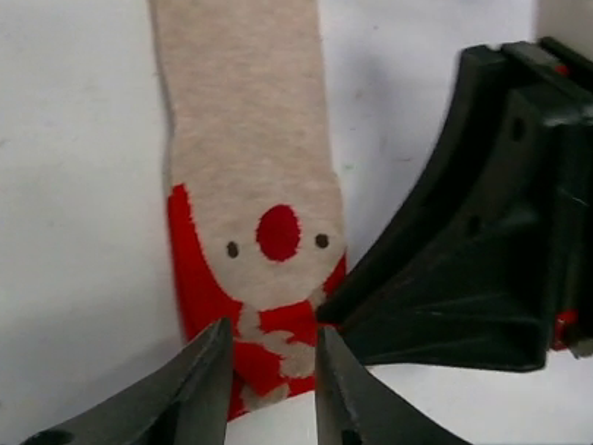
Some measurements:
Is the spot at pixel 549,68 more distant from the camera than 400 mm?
no
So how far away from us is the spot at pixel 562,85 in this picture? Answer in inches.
6.4 in from the camera.
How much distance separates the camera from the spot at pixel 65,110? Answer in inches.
7.3 in or so.
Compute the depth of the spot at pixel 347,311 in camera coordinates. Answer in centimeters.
Maybe 22.5 cm.
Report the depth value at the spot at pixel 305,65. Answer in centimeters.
It's 25.0 cm away.
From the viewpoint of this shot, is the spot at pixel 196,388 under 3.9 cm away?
no
